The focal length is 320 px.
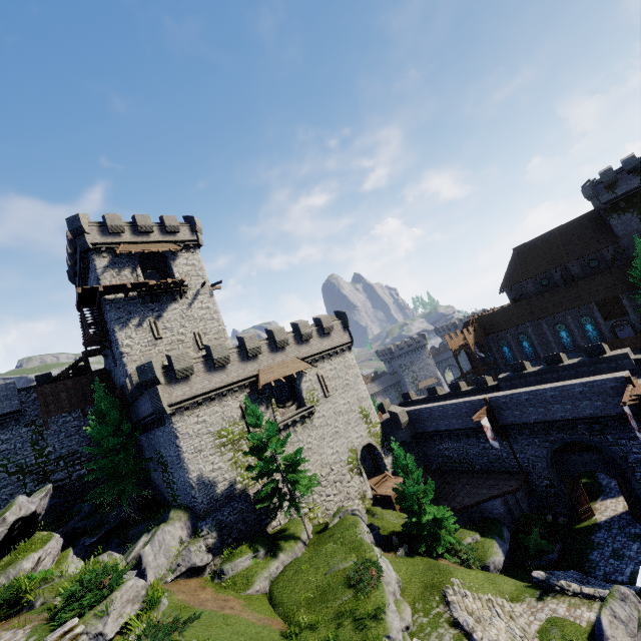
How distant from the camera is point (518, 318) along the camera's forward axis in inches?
1917

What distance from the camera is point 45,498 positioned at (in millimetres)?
20859

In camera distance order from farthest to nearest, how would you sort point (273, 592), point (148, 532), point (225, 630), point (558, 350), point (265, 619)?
point (558, 350) → point (148, 532) → point (273, 592) → point (265, 619) → point (225, 630)

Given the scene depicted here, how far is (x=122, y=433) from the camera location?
88.3ft

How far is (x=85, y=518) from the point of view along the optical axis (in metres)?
25.8

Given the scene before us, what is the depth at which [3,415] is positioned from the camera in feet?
89.0

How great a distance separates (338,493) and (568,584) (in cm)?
1609

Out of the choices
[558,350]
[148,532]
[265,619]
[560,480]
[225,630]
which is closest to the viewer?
[225,630]

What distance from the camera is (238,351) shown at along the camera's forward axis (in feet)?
89.5

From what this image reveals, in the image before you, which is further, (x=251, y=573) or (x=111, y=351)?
(x=111, y=351)

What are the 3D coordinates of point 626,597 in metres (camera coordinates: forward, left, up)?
(15.48, -14.78, -13.37)

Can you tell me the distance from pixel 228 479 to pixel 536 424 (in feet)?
81.9

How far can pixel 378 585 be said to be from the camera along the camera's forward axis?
16.2 meters

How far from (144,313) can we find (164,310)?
1.75m

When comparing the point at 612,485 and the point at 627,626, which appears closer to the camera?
the point at 627,626

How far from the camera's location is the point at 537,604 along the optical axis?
690 inches

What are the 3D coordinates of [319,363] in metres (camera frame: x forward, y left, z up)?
(32.47, 0.05, -4.31)

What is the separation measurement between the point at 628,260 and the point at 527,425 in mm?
30623

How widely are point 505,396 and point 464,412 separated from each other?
14.3 ft

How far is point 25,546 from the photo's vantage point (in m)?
18.7

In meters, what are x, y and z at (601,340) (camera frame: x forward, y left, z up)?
(42.00, -36.82, -2.56)

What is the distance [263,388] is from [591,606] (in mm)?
23727

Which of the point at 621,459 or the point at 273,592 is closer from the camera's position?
the point at 273,592
